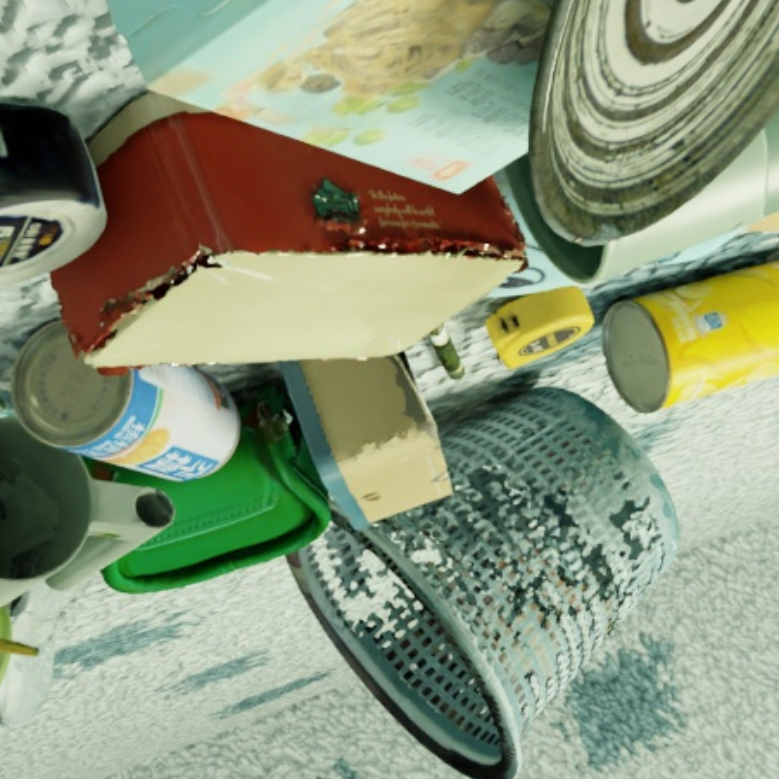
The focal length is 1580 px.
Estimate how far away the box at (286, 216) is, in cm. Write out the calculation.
Edges: (89, 150), (524, 259)
Real span ≈ 15.7 cm
Apparent span = √((524 - 89)² + (259 - 150)²) = 448 px
Distance = focal length · real span / apparent span = 1580 · 15.7 / 448 = 55.4 cm
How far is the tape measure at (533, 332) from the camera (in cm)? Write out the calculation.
Edges: (491, 343), (589, 303)
Real span ≈ 5.6 cm
Apparent span = √((589 - 491)² + (343 - 303)²) = 106 px
Distance = focal length · real span / apparent span = 1580 · 5.6 / 106 = 83.5 cm
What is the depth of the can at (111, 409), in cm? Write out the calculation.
Edges: (12, 370), (238, 445)
Real span ≈ 10.3 cm
Apparent span = √((238 - 12)² + (445 - 370)²) = 238 px
Distance = focal length · real span / apparent span = 1580 · 10.3 / 238 = 68.4 cm
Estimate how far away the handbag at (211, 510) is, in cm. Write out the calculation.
Edges: (102, 575), (321, 485)
Real span ≈ 12.3 cm
Apparent span = √((321 - 102)² + (575 - 485)²) = 237 px
Distance = focal length · real span / apparent span = 1580 · 12.3 / 237 = 82.0 cm
